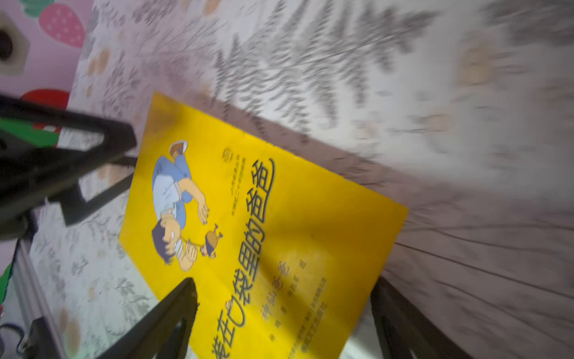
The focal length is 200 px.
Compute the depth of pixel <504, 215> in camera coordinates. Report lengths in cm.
8.1 centimetres.
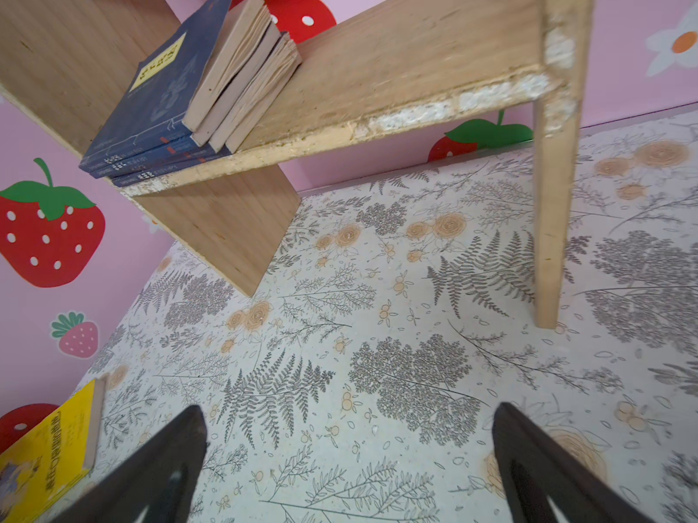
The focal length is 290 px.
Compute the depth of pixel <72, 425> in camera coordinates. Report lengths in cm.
44.9 centimetres.
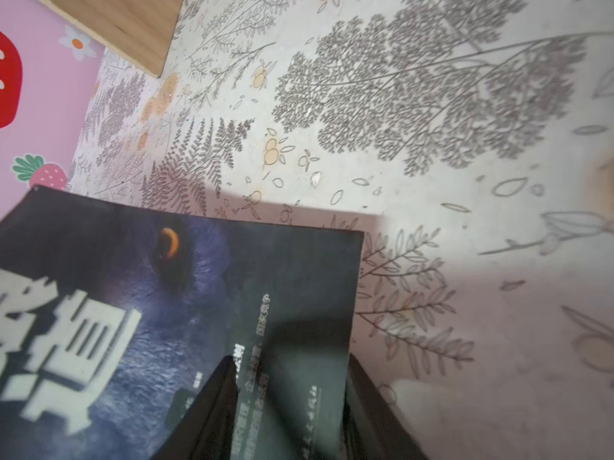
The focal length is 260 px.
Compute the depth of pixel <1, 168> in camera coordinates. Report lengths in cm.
43.5 centimetres.
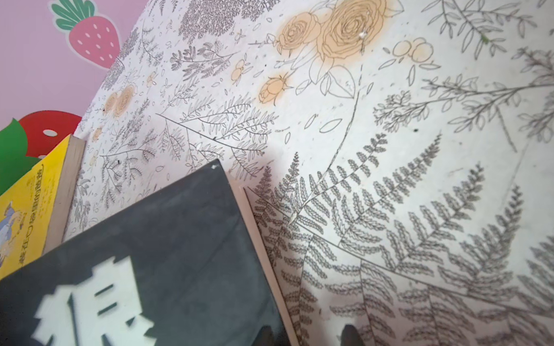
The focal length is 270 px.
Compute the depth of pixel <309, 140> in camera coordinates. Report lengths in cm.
13.9 centimetres.
